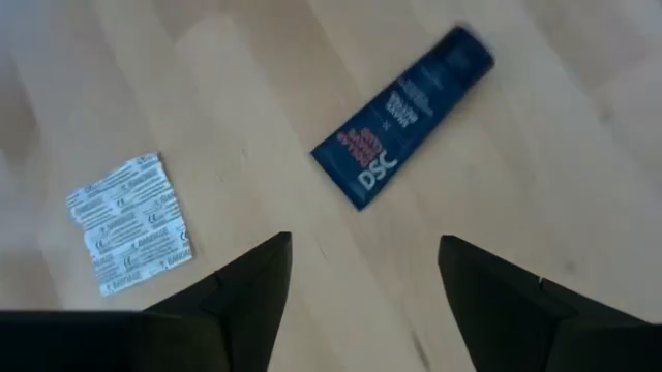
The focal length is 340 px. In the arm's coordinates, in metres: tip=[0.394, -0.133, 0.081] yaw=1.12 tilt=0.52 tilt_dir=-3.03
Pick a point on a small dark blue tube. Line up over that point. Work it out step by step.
Small dark blue tube: pixel (362, 154)
Where the gripper would land: (395, 234)
Gap right in the picture ≈ -0.016 m
Gap up in the picture ≈ 0.044 m
Picture right, in the arm's axes = (cos(yaw), sin(yaw)) = (cos(1.12), sin(1.12)) = (0.436, 0.900)
Picture up, in the arm's axes = (-sin(yaw), cos(yaw)) = (-0.900, 0.436)
Move = gap right × picture right + gap up × picture up = -0.016 × (0.436, 0.900) + 0.044 × (-0.900, 0.436) = (-0.047, 0.005) m
New position = tip + move = (0.394, -0.133) + (-0.047, 0.005) = (0.347, -0.128) m
Distance to move = √((-0.047)² + 0.005²) = 0.047 m
Already lined up (within 0.02 m)? 0.047 ≥ 0.02, so no
